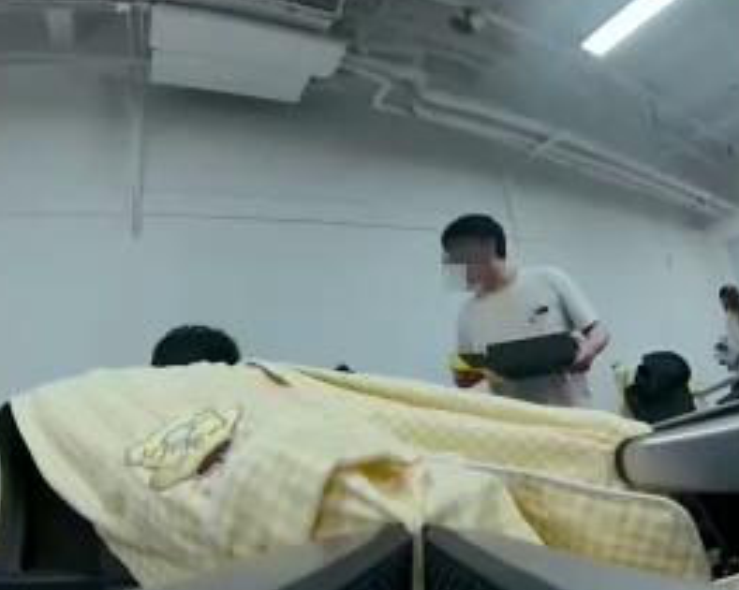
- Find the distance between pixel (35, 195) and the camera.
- ~192.2 cm
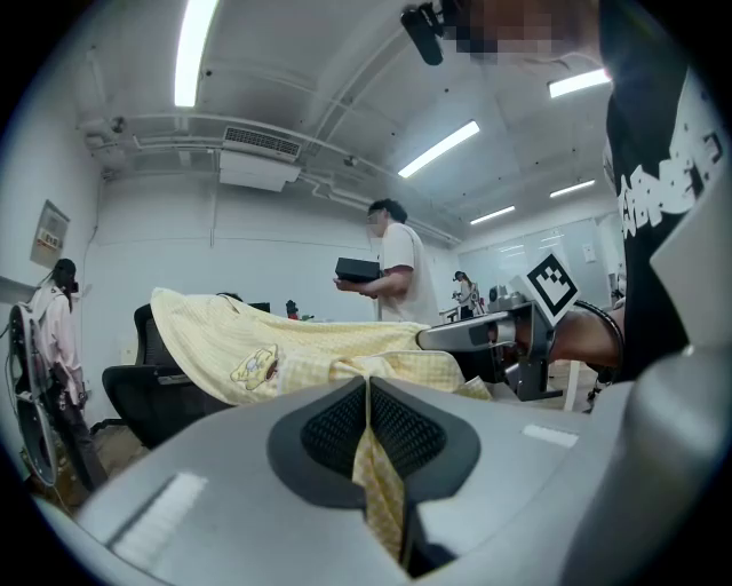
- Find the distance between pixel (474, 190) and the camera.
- ~362.9 cm
